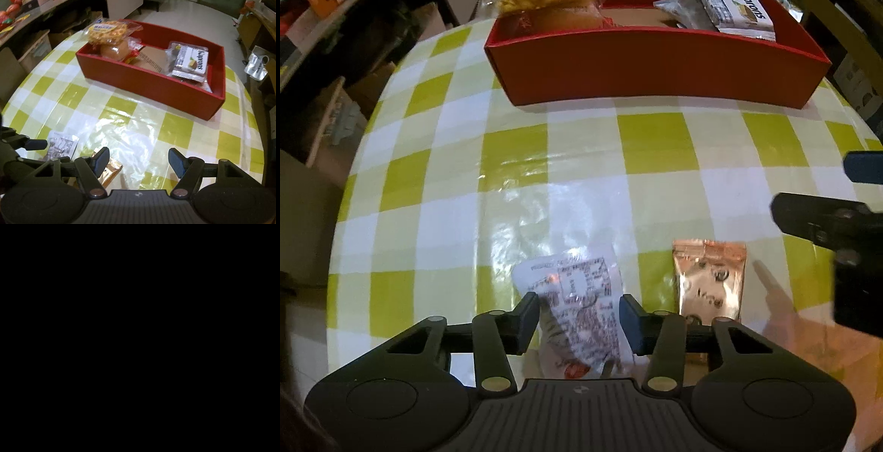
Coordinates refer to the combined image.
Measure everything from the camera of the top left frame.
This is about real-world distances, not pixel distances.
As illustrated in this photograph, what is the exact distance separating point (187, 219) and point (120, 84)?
25.5 centimetres

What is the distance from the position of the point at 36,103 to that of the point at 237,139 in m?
0.44

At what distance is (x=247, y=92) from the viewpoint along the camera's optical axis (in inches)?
13.19

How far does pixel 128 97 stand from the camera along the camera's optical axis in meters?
0.27

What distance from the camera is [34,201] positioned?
38 millimetres

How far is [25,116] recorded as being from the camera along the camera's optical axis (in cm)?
25.3

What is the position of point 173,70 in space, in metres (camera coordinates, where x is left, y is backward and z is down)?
(-0.065, -0.246, -0.075)

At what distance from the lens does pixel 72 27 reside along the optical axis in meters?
0.56

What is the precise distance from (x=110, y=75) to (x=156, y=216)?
251mm

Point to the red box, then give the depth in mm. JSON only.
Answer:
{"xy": [153, 84], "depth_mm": 232}

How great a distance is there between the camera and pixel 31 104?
0.27 metres

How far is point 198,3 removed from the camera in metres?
1.54

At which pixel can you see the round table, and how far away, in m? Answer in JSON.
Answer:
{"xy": [177, 125], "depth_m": 0.243}

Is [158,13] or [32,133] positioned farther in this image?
[158,13]

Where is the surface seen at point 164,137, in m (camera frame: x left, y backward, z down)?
(-0.044, -0.233, 0.042)

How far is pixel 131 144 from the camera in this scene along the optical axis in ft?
0.75

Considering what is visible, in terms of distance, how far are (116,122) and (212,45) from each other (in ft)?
0.94

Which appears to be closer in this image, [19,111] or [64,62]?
[19,111]

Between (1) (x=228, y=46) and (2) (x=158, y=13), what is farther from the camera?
(2) (x=158, y=13)
